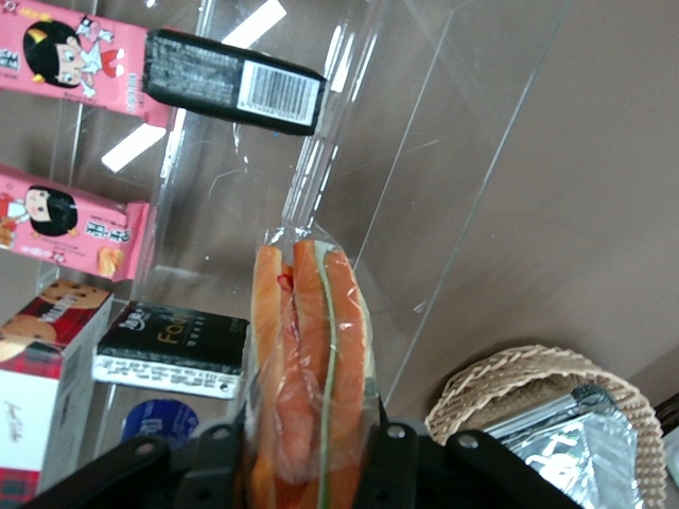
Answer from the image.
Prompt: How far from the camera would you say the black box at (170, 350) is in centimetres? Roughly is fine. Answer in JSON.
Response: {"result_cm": 21}

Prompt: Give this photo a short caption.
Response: Gripper holding a wrapped sandwich

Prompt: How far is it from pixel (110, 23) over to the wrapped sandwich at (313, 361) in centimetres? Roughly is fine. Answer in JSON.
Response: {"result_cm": 22}

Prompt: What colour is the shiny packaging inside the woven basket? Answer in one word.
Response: Silver

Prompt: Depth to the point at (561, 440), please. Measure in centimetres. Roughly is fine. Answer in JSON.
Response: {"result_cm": 36}

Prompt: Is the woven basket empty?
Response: No, it isn't.

